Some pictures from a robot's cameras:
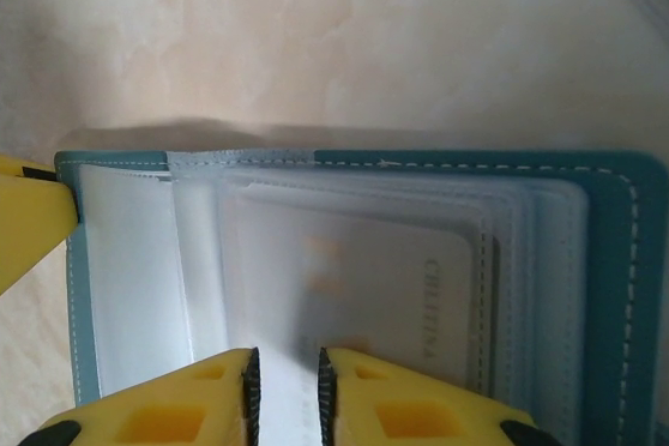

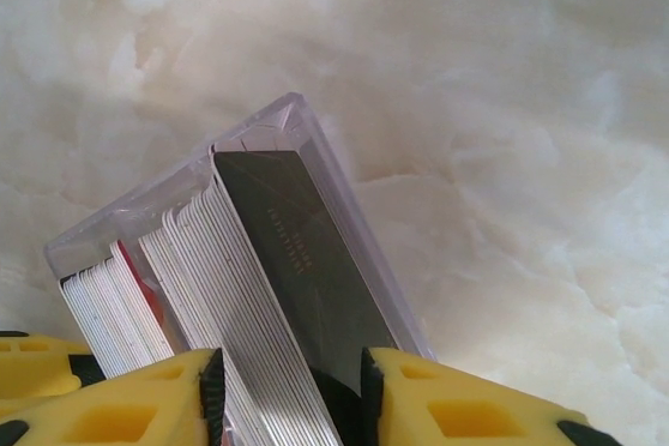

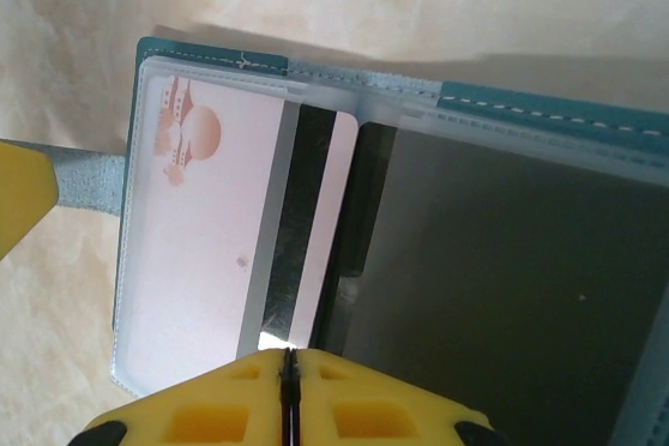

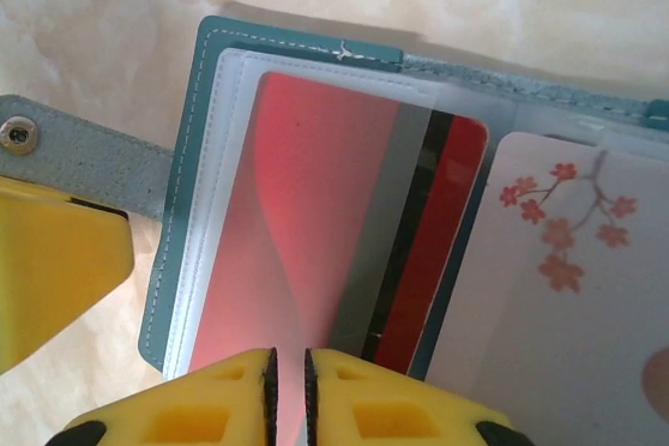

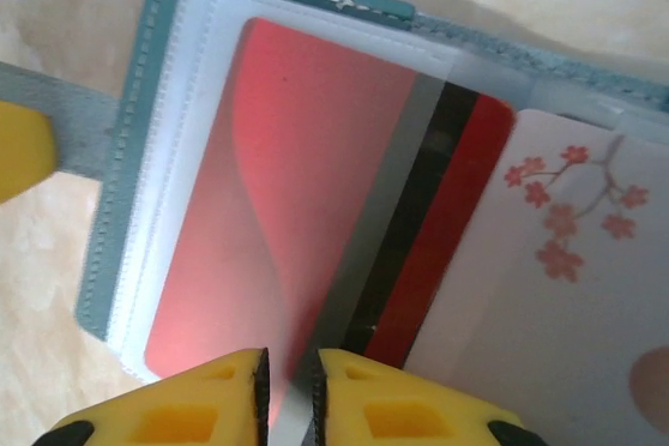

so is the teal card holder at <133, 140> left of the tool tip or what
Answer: yes
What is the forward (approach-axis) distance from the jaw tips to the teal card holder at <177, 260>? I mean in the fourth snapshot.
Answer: 4.2 cm more.
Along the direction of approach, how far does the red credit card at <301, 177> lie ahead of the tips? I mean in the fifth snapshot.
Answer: 1.3 cm more.
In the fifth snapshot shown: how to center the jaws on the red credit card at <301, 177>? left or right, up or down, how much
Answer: Go 0.2 cm to the right and 3.7 cm up.
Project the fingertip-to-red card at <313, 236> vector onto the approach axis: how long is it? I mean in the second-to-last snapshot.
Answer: 1.8 cm from the fingertips.
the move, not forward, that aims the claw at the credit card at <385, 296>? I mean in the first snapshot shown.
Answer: Approximately 1.8 cm to the right and 1.5 cm up.
